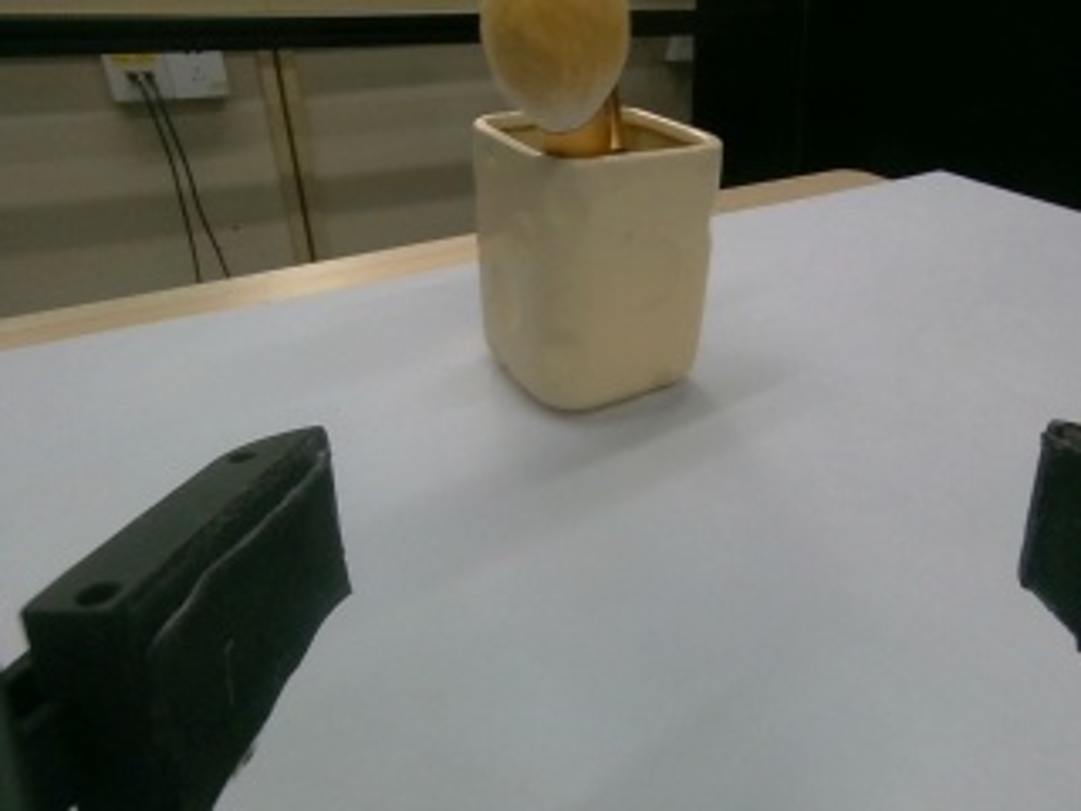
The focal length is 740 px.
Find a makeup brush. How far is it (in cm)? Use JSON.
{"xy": [555, 42], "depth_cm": 20.4}
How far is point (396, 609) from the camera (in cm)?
22.2
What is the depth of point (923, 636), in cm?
22.1
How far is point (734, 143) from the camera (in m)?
1.500
